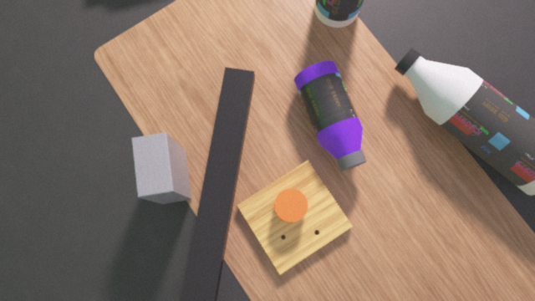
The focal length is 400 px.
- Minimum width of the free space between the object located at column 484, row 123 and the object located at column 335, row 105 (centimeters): 6.1
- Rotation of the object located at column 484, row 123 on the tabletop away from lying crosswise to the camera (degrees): 42
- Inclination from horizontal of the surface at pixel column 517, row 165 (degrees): 57
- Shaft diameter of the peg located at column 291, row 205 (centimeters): 3.5
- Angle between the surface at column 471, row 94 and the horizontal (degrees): 6
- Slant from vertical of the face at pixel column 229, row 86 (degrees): 90
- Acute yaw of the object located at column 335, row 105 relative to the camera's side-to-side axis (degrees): 70
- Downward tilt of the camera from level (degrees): 78
